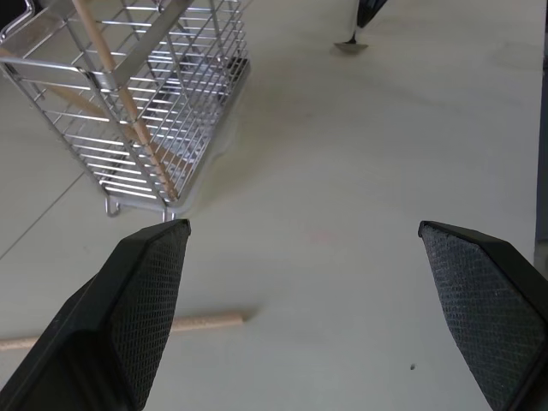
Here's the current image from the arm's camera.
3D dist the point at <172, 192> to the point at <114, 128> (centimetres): 7.9
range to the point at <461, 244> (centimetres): 8.0
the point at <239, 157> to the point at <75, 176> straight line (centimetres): 16.4
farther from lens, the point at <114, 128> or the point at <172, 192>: point at <172, 192>
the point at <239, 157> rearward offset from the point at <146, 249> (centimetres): 25.3
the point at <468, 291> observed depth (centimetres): 7.8
